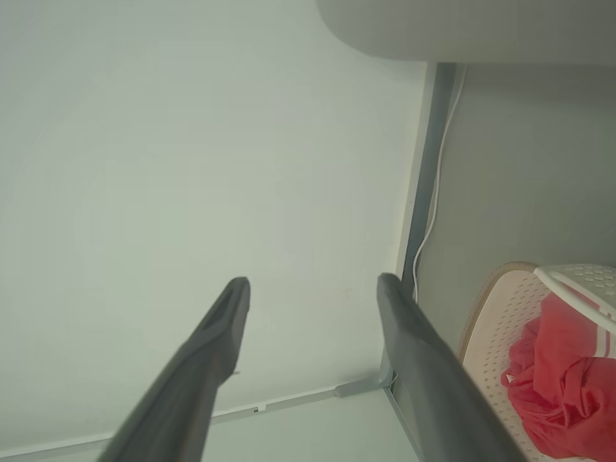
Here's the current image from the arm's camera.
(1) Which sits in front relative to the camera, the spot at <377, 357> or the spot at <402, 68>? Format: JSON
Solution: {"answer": "spot at <402, 68>"}
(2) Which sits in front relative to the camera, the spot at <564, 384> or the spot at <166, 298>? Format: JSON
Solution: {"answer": "spot at <564, 384>"}
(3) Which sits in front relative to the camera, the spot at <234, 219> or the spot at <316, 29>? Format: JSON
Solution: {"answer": "spot at <316, 29>"}
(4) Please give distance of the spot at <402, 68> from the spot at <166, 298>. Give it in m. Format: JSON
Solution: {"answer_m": 0.728}
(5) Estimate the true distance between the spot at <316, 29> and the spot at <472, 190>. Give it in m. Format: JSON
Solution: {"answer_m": 0.434}
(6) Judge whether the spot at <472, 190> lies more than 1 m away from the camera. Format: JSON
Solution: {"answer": false}
